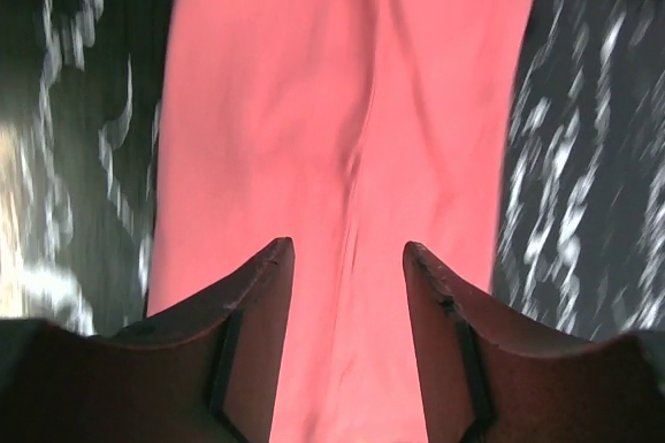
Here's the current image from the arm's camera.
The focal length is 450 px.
**Is the gripper lined up with the pink cloth located at <343, 53> to within 38 millimeters? Answer in JSON.**
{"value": true}

**how far forward along the tool axis is the pink cloth located at <343, 53> relative to the finger tips
Measure in mm. Answer in JSON.**
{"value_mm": 152}

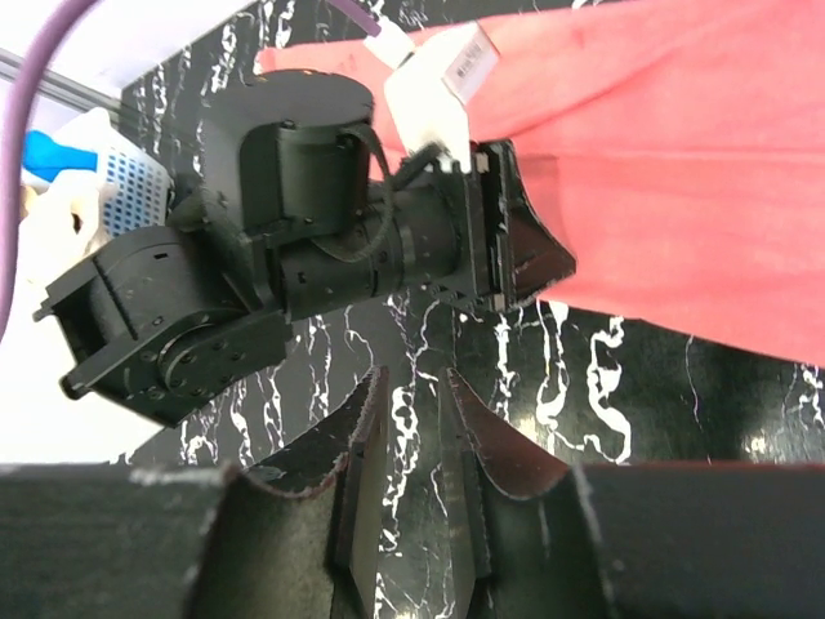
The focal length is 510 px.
**how far forward along the tool axis is the pink cloth located at <663, 121> relative to the finger tips
Measure in mm. Answer in JSON.**
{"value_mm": 242}

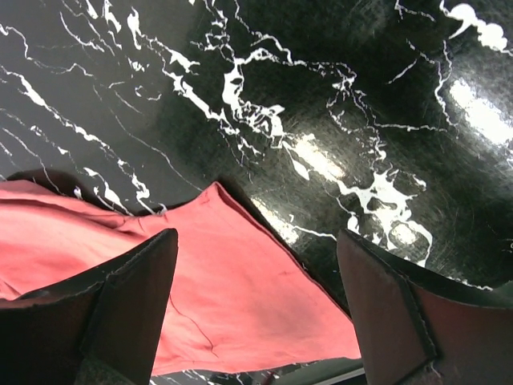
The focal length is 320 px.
**how far forward along the tool axis is the pink cloth located at <246, 312> relative to the finger tips
Measure in mm. Answer in JSON.**
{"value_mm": 28}

